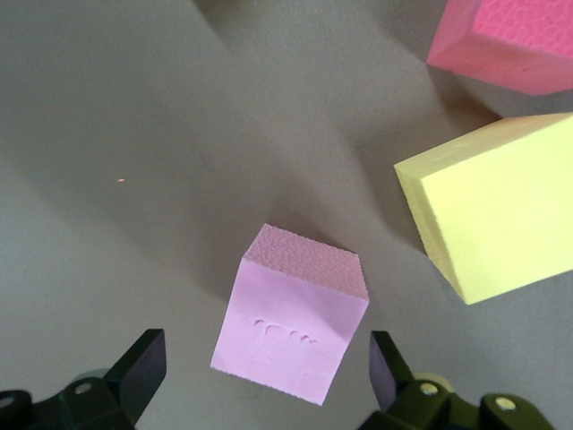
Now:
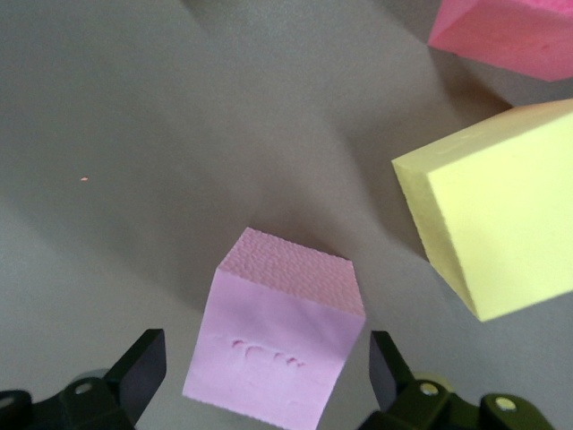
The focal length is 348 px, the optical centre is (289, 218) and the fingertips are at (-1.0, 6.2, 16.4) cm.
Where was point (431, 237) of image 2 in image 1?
[428, 233]
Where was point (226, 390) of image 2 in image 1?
[248, 363]
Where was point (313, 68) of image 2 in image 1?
[325, 83]
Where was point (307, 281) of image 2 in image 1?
[318, 270]
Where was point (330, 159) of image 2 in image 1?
[339, 164]
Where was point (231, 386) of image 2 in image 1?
[252, 359]
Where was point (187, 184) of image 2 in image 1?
[212, 185]
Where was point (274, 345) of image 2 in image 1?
[290, 324]
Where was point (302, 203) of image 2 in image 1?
[313, 203]
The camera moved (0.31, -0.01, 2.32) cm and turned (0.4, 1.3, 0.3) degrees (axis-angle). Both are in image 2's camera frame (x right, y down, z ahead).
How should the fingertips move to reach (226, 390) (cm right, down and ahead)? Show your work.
Match in image 1: (248, 363)
Lens distortion: small
Without the rotation = (248, 363) rotated by (-0.4, -1.3, -0.3) degrees = (241, 367)
Parallax in y = 367 - 390 = -23 px
Pixels from centre = 367 - 218 = 149 px
Depth = (focal length × move down - pixels from centre × move ahead) / parallax = (348 × (-0.01) - 149 × 2.32) / (-23) = (-3.48 - 345.68) / (-23) = -349.16 / (-23) = 15.2 cm
Right of the camera = (x - centre x) × depth / focal length = (226 - 289) × 15.2 / 348 = -2.8 cm
Down from the camera = (y - centre y) × depth / focal length = (390 - 218) × 15.2 / 348 = 7.5 cm
From the fingertips = (right, down, depth) - fingertips = (-2.8, 7.5, 15.2) - (-1.0, 6.2, 16.4) = (-1.8, 1.3, -1.2) cm
Is that point where the fingertips would close? maybe
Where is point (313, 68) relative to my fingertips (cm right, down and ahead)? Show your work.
Match in image 1: (325, 83)
Lens distortion: small
Without the rotation = (325, 83) rotated by (-0.4, -1.3, -0.3) degrees = (316, 86)
Parallax in y = 86 - 68 = 18 px
Pixels from centre = 86 - 218 = -132 px
Depth = (focal length × move down - pixels from centre × move ahead) / parallax = (348 × (-0.01) - (-132) × 2.32) / 18 = (-3.48 - (-306.24)) / 18 = 302.76 / 18 = 16.8 cm
Right of the camera = (x - centre x) × depth / focal length = (313 - 289) × 16.8 / 348 = 1.2 cm
Down from the camera = (y - centre y) × depth / focal length = (68 - 218) × 16.8 / 348 = -7.2 cm
From the fingertips = (right, down, depth) - fingertips = (1.2, -7.2, 16.8) - (-1.0, 6.2, 16.4) = (2.2, -13.4, 0.4) cm
Is that point where the fingertips would close? no
